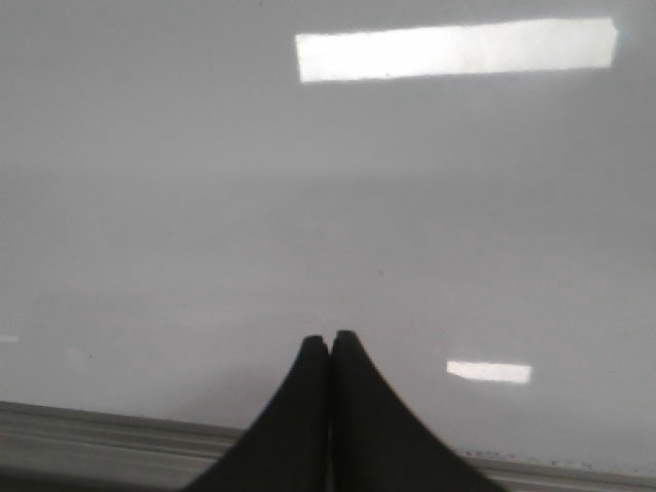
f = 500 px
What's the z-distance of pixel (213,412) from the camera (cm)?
Relative to the camera, pixel (213,412) sits at a depth of 15.7 centimeters.
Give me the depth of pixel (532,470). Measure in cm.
The distance between the camera and pixel (532,470) comes out to 14.7 centimeters.
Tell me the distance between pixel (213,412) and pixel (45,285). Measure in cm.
Pixel (213,412) and pixel (45,285) are 7.1 centimeters apart.
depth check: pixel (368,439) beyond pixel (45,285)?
no
